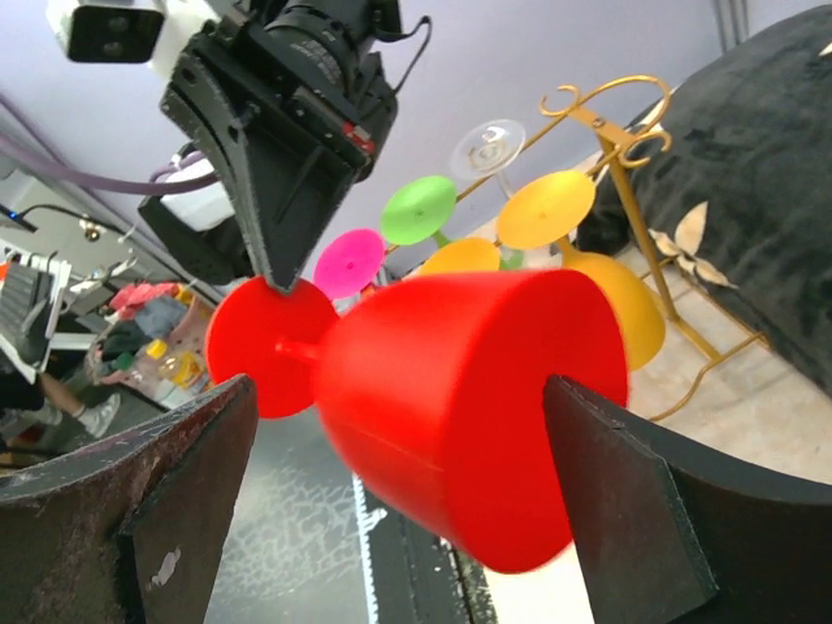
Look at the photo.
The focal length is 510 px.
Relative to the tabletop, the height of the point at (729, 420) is 0.000 m.
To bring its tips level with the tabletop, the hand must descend 0.475 m.
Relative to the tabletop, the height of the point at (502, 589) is 0.000 m.
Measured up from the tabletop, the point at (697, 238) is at 0.113 m.
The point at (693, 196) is 0.151 m above the tabletop.
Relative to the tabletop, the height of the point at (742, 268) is 0.114 m.
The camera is 0.582 m above the tabletop.
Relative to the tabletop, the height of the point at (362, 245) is 0.342 m.
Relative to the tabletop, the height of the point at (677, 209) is 0.133 m.
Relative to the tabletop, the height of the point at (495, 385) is 0.481 m.
